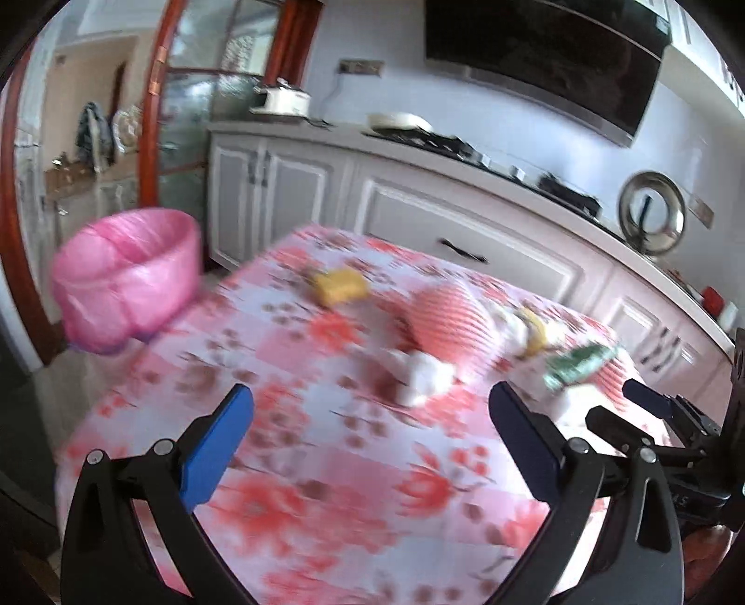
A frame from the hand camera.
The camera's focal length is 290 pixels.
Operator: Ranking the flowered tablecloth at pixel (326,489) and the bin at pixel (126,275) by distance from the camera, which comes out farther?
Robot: The bin sits farther back.
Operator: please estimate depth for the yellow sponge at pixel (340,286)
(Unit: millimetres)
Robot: Maybe 355mm.
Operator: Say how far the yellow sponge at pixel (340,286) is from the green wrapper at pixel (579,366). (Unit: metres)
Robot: About 0.30m.
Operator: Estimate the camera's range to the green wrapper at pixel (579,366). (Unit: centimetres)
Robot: Its depth is about 26cm.
